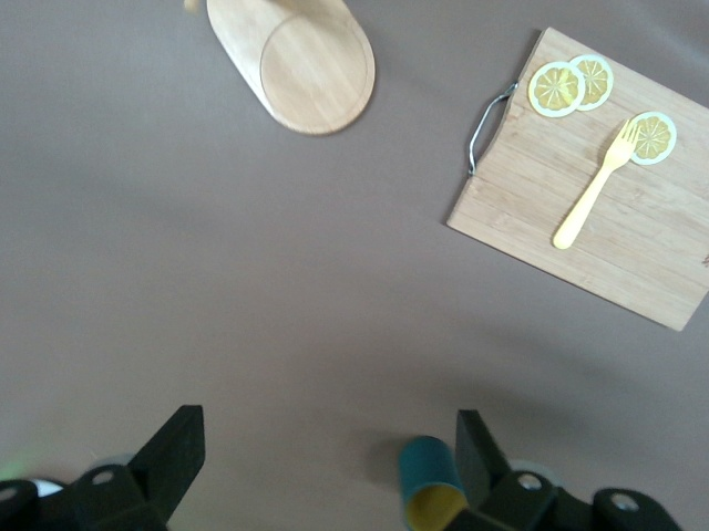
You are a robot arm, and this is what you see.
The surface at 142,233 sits 0.530 m from the camera.
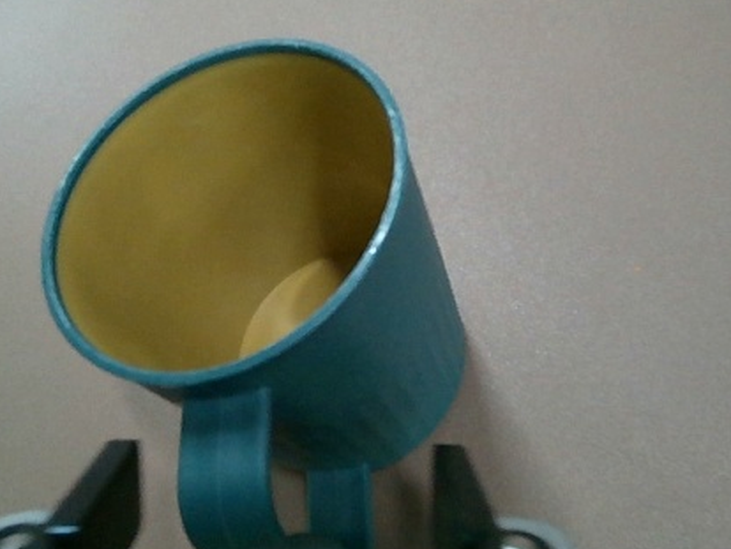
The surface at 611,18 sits 0.256 m from the camera.
